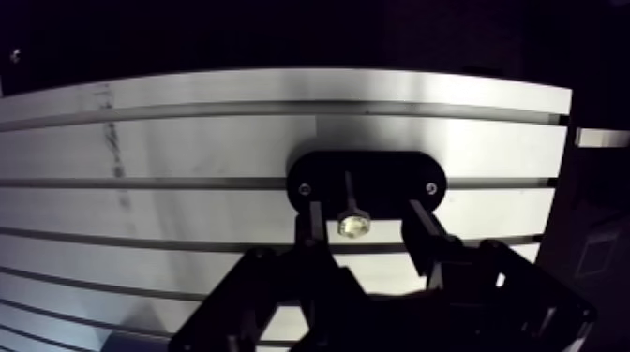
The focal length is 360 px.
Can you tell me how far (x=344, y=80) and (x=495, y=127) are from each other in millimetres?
109

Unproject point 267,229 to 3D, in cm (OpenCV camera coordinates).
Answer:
(-2.3, 3.5, 24.7)

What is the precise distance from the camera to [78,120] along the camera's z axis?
0.226 metres

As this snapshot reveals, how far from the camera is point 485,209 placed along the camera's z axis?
0.240 metres

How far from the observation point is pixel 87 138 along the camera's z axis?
0.226 metres

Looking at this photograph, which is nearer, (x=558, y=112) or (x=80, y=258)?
(x=558, y=112)

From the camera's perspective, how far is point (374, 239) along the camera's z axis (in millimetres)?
248

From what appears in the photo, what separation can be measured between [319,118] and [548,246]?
226mm

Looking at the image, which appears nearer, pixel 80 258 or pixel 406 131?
pixel 406 131

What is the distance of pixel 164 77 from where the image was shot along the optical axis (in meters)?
0.211

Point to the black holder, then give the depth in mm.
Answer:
(398, 171), 222 mm

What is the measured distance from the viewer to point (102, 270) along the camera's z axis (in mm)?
267

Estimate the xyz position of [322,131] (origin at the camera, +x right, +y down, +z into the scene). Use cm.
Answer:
(1.3, -3.0, 22.3)

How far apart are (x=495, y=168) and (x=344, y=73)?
126 mm

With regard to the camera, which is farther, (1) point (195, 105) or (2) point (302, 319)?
(2) point (302, 319)

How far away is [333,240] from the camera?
250 mm

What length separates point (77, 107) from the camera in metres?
0.217

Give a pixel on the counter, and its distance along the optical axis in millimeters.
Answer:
(187, 140), 226 millimeters

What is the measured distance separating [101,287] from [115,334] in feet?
0.188
